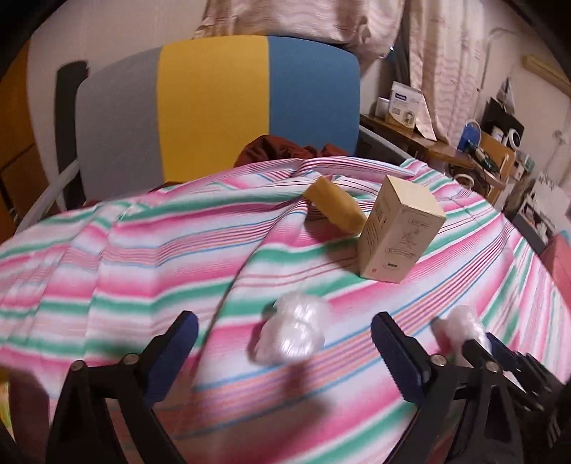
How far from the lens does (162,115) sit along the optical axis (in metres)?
0.529

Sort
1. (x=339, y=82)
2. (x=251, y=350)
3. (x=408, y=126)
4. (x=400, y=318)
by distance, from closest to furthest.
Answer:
(x=251, y=350), (x=400, y=318), (x=339, y=82), (x=408, y=126)

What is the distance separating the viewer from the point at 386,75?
82.4cm

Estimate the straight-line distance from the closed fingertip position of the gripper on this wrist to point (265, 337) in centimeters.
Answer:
2.5

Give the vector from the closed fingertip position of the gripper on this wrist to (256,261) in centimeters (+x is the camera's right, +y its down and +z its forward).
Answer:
(-2.3, -2.4, 5.5)

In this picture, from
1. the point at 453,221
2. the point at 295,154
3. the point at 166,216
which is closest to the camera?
the point at 166,216

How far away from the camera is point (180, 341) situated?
0.282 ft

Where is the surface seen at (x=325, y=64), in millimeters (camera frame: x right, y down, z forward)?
(153, -674, 575)

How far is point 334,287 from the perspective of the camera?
202 millimetres

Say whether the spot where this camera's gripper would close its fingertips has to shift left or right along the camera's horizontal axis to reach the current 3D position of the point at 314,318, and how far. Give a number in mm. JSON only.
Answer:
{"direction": "right", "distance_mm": 21}

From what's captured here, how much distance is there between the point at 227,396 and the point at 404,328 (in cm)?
16.3

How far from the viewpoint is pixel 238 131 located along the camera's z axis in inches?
25.12

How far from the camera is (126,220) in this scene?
22.6 centimetres

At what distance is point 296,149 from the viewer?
1.558 feet

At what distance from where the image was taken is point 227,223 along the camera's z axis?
0.807 feet

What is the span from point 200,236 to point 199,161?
545 mm

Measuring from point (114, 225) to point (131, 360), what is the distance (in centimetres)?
23.1

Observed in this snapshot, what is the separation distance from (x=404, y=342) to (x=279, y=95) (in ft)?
2.516

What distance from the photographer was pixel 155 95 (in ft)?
1.589

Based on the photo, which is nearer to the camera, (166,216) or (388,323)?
(388,323)

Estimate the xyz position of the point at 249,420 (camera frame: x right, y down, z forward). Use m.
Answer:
(-0.022, 0.114, 0.112)

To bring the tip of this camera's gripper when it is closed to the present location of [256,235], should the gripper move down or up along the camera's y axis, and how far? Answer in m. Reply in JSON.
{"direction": "up", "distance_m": 0.050}

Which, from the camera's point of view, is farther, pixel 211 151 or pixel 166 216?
pixel 211 151

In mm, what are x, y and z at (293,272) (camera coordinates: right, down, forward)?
(10, 22, 210)

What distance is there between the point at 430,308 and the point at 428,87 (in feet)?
3.896

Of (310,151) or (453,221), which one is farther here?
(310,151)

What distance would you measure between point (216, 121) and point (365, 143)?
561 mm
